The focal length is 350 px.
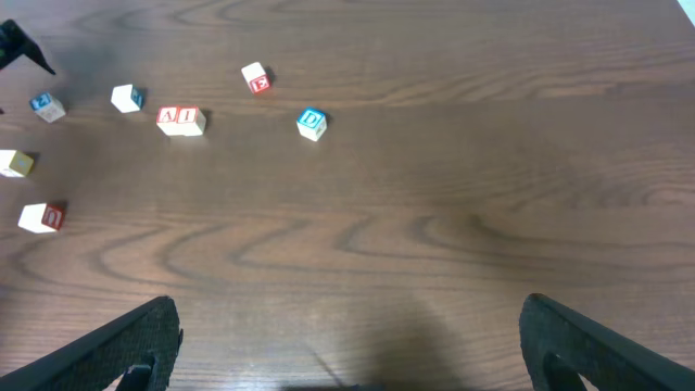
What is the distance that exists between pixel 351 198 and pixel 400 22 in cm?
33.9

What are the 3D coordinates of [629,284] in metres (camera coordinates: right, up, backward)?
(0.325, -0.103, -0.397)

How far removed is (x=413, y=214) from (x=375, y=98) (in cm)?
19.6

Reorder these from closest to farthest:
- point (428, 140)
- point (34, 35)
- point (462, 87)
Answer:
point (428, 140) < point (462, 87) < point (34, 35)

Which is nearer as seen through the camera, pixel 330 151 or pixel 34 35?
pixel 330 151

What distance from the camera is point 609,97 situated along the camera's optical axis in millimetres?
505

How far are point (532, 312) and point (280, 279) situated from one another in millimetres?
375

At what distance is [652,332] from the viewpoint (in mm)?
375

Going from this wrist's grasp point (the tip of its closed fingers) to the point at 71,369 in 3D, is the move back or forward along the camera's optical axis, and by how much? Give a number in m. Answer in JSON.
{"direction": "back", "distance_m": 0.031}

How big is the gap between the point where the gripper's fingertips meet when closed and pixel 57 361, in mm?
61

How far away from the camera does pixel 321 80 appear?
56.1cm

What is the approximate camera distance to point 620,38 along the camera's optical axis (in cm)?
55.0

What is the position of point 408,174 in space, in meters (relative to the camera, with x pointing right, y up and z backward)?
(0.087, 0.026, -0.478)

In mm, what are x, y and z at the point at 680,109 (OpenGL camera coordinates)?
(469, 118, -487)

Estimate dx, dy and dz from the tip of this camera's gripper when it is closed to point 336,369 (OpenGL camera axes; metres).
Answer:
(-0.009, -0.159, -0.292)

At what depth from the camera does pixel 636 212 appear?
1.415 ft

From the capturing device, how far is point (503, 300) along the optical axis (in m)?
0.40

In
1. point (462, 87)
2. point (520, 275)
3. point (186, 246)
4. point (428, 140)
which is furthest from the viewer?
point (462, 87)

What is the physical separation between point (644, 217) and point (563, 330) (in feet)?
1.56

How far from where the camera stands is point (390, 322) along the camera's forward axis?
0.40m

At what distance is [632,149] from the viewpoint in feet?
1.53

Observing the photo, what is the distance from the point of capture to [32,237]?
0.48 metres

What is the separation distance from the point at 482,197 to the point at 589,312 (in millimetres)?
172

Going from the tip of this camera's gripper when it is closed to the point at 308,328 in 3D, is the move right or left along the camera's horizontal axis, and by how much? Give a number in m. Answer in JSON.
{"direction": "left", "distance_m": 0.041}

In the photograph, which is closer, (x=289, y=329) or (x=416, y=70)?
(x=289, y=329)

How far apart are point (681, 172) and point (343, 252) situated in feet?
1.46

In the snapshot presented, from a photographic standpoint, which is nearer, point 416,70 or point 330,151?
point 330,151
